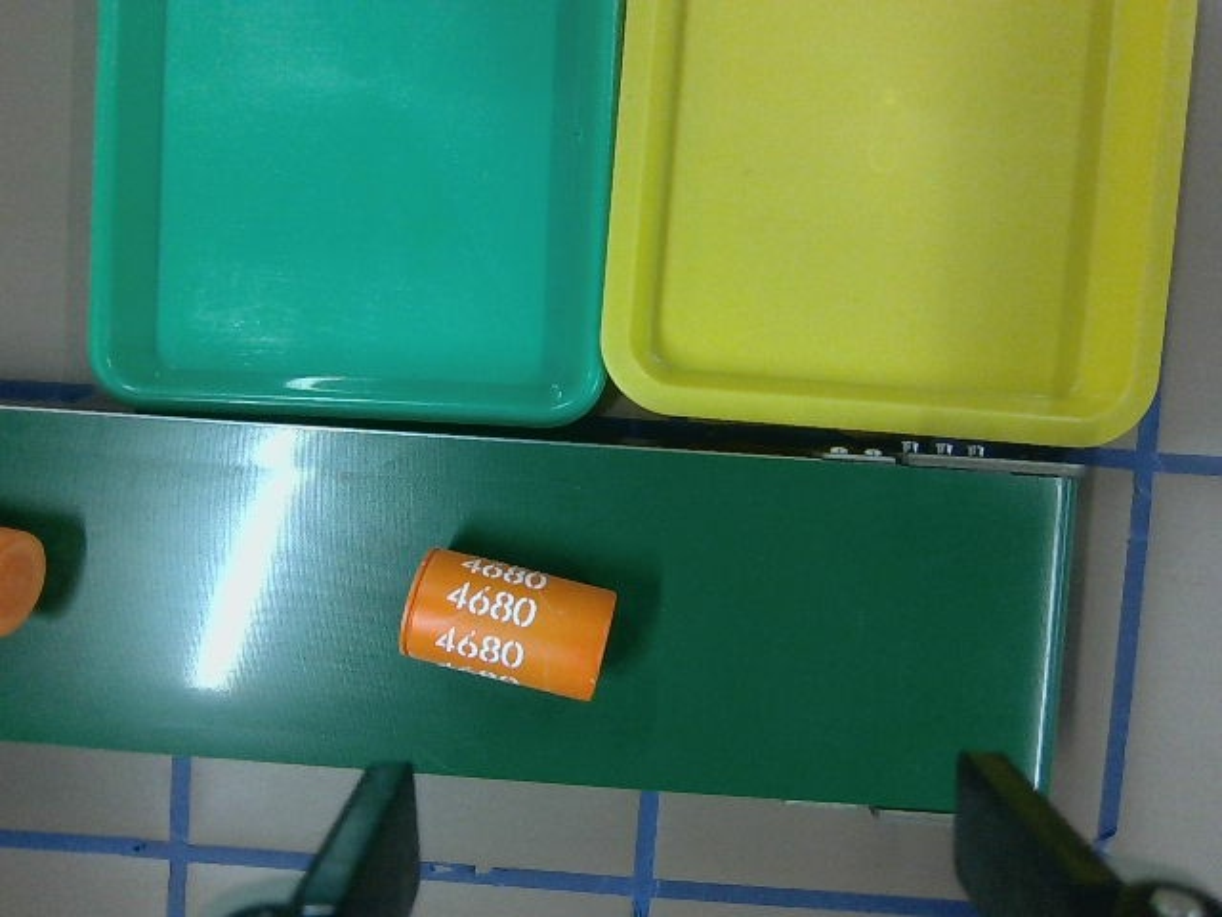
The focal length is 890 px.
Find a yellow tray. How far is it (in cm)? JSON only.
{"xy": [892, 211], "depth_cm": 44.3}
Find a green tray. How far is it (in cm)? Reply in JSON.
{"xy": [350, 195], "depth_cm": 44.8}
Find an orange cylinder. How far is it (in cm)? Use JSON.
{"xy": [482, 616], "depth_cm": 36.3}
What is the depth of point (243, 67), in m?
0.446
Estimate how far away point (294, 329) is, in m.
0.452
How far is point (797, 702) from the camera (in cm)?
38.9
